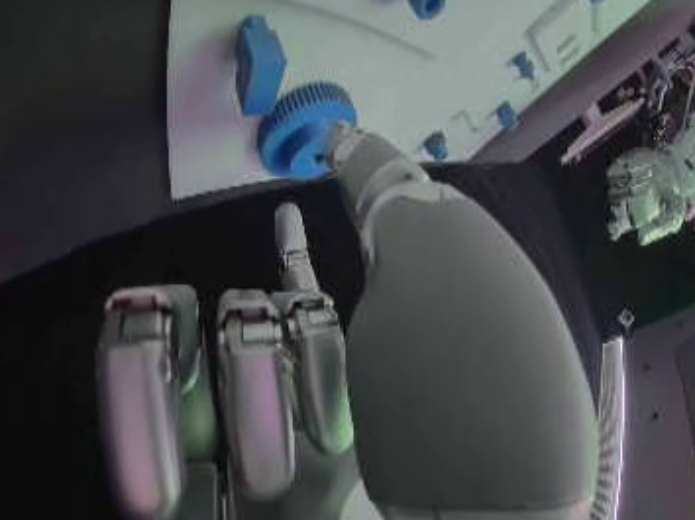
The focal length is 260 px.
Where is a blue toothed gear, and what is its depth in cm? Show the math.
Location: (291, 138)
Edge pixels: (277, 176), (331, 82)
Size in the image = √((331 - 277)² + (176 - 82)²) = 108 px
Physical size ≈ 5.3 cm
Depth = focal length × physical size / size in the image = 260 × 5.3 / 108 = 12.8 cm
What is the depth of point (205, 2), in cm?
6.2
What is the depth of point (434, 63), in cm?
15.0
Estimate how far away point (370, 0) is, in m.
0.081
